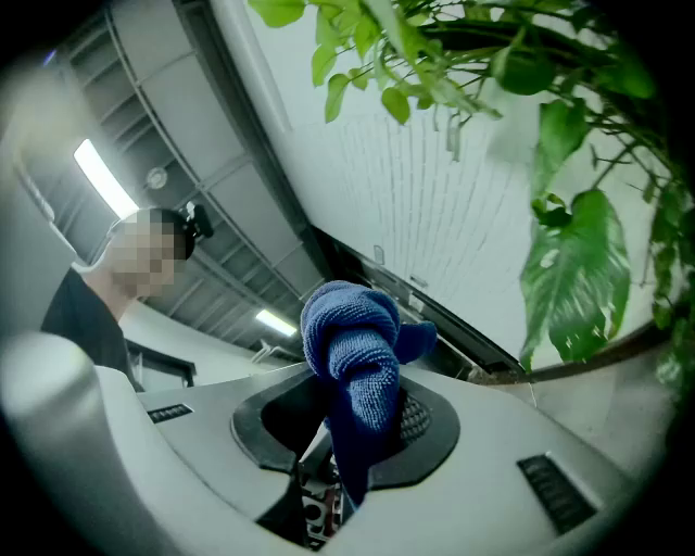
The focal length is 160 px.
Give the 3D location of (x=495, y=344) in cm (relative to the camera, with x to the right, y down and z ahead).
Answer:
(133.6, 60.9, 113.1)

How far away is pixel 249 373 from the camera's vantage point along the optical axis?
249.5cm

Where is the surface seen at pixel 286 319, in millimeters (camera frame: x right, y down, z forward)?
(-1338, 898, 3322)

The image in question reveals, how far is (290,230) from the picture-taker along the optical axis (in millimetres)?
2137

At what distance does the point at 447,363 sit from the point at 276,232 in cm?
346.4

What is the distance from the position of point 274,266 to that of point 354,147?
6.188 ft

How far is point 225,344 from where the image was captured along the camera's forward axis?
101.10 inches

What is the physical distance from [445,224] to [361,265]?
1912 mm

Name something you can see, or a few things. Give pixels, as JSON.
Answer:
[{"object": "blue cloth", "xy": [353, 348]}, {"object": "leaf", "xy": [575, 281]}]

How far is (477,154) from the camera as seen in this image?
0.48 meters

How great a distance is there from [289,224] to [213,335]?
2489 millimetres

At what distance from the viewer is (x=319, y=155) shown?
120.8 centimetres

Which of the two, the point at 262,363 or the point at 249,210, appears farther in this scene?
the point at 262,363

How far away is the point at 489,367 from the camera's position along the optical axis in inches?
65.27

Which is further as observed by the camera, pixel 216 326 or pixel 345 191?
pixel 216 326

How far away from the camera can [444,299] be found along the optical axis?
134.9cm

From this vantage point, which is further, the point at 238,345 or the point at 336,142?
the point at 238,345

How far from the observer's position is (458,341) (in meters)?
1.97
